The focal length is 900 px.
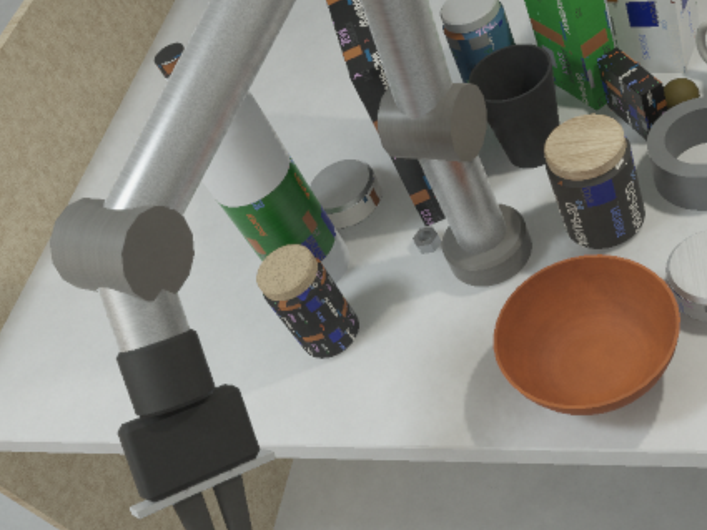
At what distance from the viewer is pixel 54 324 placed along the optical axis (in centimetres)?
115.1

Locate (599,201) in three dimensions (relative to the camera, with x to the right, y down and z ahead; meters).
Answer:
(0.228, -0.059, 0.828)

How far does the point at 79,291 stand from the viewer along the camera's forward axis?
117.4 cm

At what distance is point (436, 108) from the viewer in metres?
0.766

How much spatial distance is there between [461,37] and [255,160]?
289 millimetres

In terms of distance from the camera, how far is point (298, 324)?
888 millimetres

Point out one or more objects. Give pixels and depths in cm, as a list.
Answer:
- jar (308, 301): 86.7 cm
- can (346, 191): 103.6 cm
- bowl (588, 334): 82.5 cm

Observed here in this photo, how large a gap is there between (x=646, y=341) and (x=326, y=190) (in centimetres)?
42.2

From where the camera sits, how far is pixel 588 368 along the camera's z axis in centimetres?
80.3

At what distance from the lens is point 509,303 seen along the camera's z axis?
81.3 centimetres

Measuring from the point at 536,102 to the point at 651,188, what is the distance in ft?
0.481

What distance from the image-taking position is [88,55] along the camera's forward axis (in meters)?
1.376

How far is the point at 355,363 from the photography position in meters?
0.919

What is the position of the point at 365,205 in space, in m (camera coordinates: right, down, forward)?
(0.014, -0.068, 1.032)
